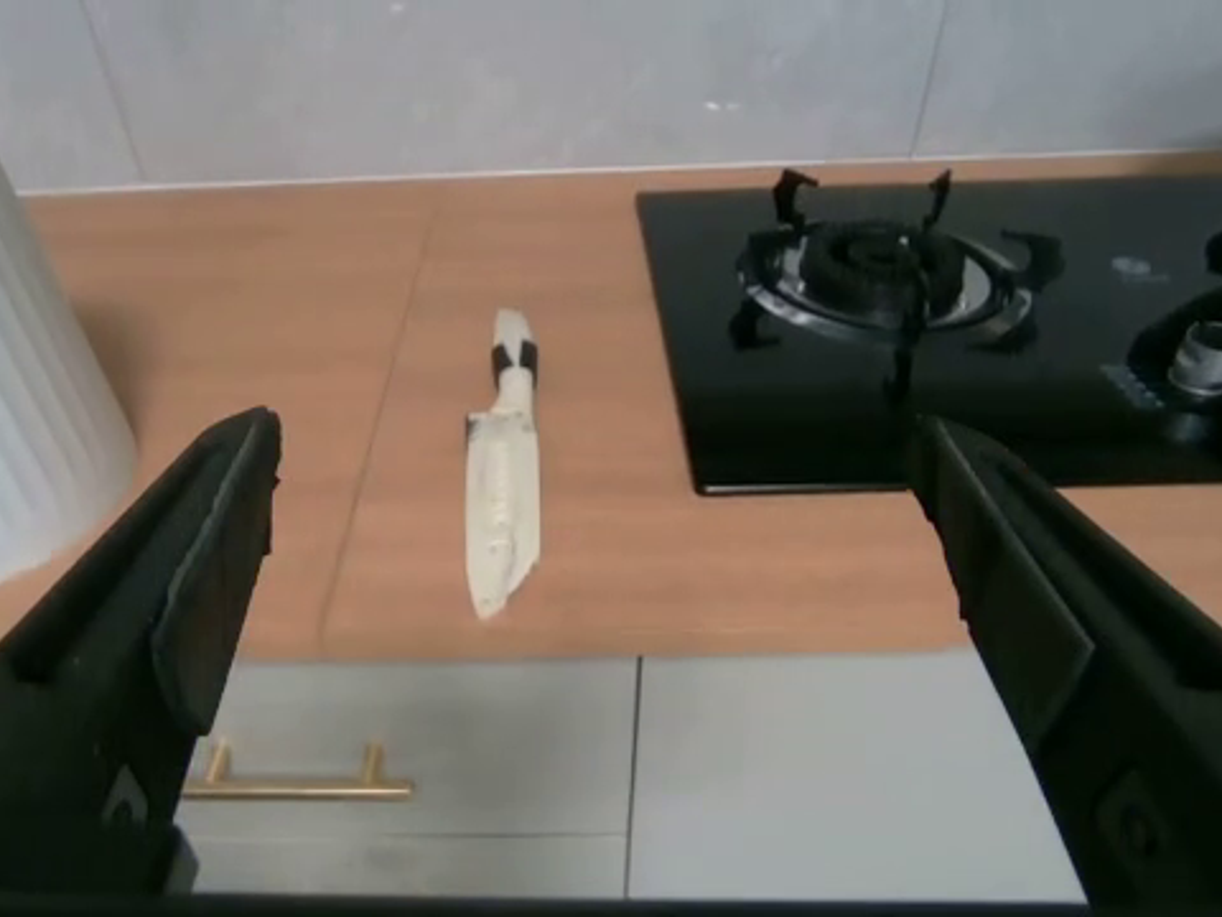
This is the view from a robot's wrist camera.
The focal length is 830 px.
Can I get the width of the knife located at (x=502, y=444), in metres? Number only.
0.038

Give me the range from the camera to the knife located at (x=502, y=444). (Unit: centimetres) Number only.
44.8

